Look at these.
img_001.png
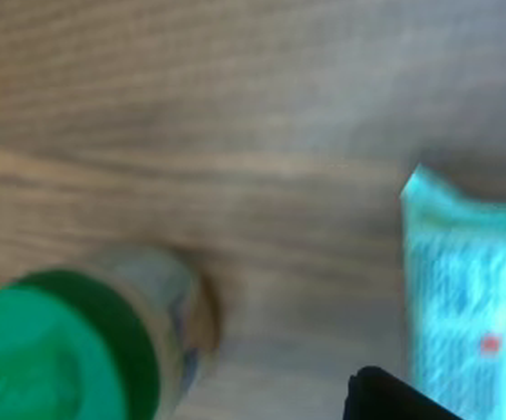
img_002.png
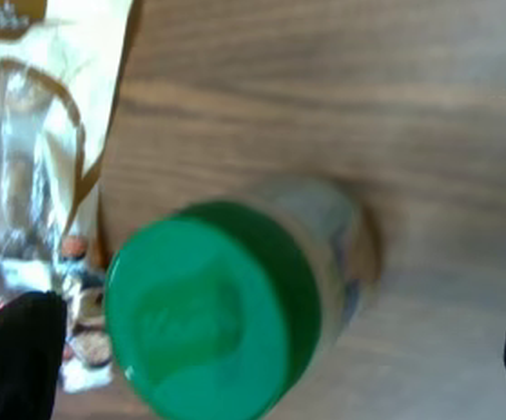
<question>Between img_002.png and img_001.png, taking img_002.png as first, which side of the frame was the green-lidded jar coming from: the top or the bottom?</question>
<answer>The top</answer>
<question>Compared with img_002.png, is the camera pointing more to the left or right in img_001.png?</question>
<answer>Right</answer>
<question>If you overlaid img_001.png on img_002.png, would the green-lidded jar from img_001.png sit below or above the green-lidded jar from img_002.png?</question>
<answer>Below</answer>
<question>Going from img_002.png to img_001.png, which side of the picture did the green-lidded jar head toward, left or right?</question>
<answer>Left</answer>
